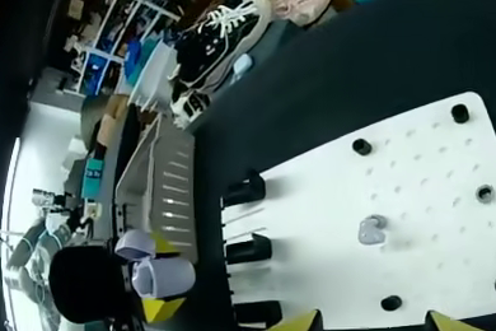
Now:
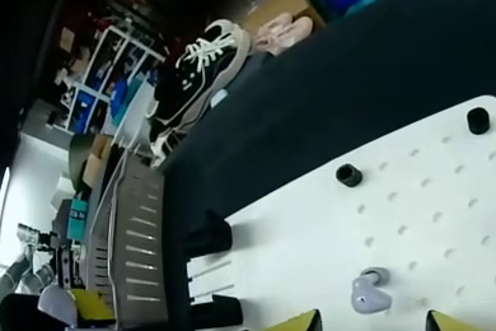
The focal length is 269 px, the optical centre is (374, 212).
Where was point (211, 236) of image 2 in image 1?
[250, 187]
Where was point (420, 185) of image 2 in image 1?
[413, 158]
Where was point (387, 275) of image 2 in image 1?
[384, 221]
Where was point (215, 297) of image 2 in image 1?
[254, 235]
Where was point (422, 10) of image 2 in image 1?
[431, 7]
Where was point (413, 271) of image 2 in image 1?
[404, 220]
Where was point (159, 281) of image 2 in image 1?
[191, 229]
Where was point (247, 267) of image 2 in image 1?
[277, 213]
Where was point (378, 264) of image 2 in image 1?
[378, 212]
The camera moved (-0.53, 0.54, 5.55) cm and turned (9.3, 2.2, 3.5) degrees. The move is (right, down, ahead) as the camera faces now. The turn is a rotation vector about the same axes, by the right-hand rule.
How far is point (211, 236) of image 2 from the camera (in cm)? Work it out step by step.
In image 1: (250, 187)
Lens distortion: too large to triangulate
Depth by eye ≈ 17.1 cm
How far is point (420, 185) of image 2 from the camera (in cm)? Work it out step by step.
In image 1: (413, 158)
Lens distortion: small
Without the rotation = (413, 158) rotated by (-9.3, -2.2, -3.5) degrees = (400, 201)
Disparity in x = 400 - 420 = -20 px
Pixels from centre = 400 - 374 = 26 px
Depth = (focal length × move right - pixels from centre × move ahead) / disparity = (269 × (-0.53) - 26 × 5.55) / (-20) = (-142.57 - 144.3) / (-20) = -286.87 / (-20) = 14.3 cm
